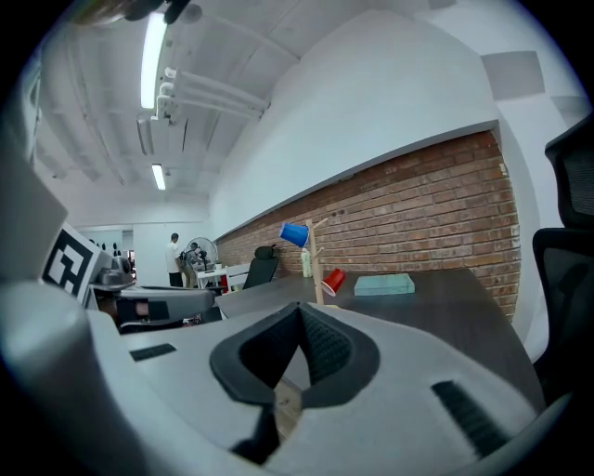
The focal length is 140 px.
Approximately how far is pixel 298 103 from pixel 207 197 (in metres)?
4.676

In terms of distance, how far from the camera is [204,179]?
11.659ft

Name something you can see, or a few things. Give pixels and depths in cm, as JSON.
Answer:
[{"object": "blue cup", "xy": [295, 234], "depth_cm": 41.3}, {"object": "person", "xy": [173, 257], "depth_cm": 256.3}]

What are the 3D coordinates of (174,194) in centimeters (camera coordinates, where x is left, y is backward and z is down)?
(415.7, -371.3, -131.5)

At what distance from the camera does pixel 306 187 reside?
1.053 meters

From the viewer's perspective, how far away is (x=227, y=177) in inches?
103.56

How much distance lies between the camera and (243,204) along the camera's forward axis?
1989 mm

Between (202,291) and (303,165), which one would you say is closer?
(202,291)

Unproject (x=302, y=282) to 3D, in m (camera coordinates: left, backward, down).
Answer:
(-0.024, -0.923, 0.329)

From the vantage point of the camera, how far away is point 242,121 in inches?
74.34

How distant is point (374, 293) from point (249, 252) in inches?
81.47

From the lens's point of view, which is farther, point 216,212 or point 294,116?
point 216,212

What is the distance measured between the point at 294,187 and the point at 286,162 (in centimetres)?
28.9

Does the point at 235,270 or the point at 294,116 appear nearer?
the point at 294,116

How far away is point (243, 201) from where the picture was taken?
6.510ft

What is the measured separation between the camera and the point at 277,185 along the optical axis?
4.394 ft

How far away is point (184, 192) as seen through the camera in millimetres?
3908

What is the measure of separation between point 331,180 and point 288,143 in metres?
0.624
